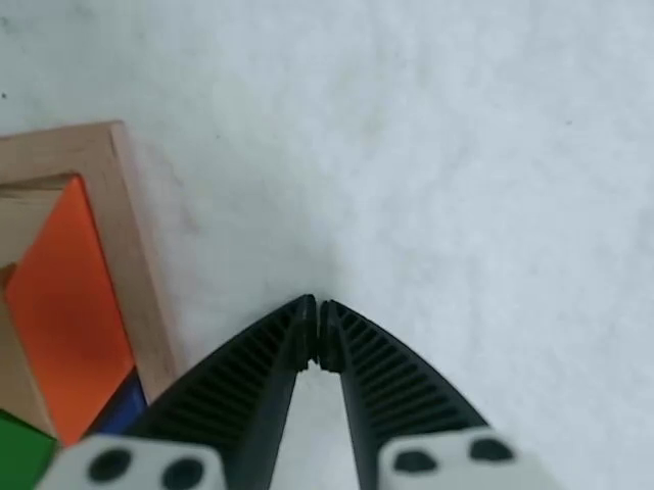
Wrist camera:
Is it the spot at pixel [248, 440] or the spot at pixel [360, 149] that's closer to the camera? spot at pixel [248, 440]
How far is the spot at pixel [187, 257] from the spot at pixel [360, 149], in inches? 2.0
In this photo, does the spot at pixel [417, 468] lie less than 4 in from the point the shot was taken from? Yes
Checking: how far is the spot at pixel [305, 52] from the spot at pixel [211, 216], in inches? 1.7
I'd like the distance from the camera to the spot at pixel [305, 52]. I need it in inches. 4.0
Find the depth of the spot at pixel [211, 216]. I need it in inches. 4.4
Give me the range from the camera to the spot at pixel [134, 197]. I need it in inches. 4.1
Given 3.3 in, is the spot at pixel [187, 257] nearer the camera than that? No
